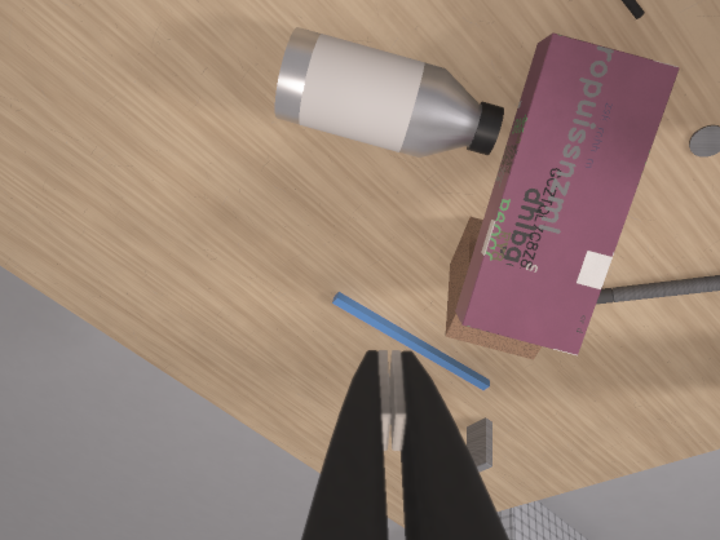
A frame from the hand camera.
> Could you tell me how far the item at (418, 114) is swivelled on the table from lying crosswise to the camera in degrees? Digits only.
12
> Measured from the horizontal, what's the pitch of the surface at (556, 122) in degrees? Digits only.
31
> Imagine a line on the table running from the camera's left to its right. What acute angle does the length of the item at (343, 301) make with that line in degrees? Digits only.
33
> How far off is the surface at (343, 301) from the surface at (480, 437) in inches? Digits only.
8.1
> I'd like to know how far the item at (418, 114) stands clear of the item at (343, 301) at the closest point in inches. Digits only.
6.6
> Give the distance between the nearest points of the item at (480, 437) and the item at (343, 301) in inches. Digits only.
2.0
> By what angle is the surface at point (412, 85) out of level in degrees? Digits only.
52
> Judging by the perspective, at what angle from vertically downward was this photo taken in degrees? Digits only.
42
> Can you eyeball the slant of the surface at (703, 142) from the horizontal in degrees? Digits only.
0
